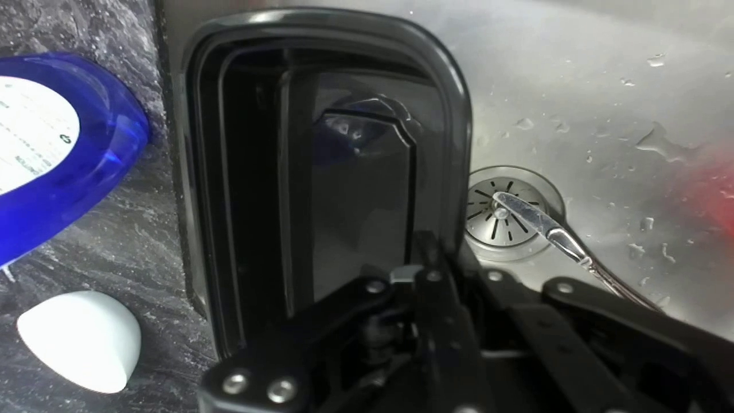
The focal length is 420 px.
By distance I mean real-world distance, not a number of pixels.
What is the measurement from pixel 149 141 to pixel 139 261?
142mm

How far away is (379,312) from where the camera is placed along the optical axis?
0.378 ft

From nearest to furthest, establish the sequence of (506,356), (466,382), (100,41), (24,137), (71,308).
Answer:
(466,382) → (506,356) → (24,137) → (100,41) → (71,308)

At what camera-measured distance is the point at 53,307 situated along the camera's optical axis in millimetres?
425

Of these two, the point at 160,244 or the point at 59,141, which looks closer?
the point at 59,141

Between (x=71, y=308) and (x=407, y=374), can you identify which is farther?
(x=71, y=308)

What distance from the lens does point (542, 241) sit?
1.362 ft

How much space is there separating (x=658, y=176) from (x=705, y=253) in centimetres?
9.2

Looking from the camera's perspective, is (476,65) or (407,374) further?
(476,65)

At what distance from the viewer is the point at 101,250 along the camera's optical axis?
0.40 metres

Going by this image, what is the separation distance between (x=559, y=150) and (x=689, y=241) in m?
0.14

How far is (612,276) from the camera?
414mm

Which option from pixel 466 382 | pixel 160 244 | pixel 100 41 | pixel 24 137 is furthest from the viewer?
pixel 160 244

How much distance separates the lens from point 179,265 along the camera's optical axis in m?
0.38

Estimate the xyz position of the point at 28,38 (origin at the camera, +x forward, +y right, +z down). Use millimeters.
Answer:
(286, -229, -115)

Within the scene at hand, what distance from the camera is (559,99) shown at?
344 mm

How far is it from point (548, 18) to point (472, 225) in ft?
0.66

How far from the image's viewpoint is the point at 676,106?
32.2cm

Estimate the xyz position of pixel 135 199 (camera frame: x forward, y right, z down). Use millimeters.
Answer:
(348, -191, -7)

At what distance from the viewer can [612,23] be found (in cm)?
30.5

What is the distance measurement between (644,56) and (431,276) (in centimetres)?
29.2

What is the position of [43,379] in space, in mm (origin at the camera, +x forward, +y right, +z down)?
(482, -369, 196)

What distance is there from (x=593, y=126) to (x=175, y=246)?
368 mm
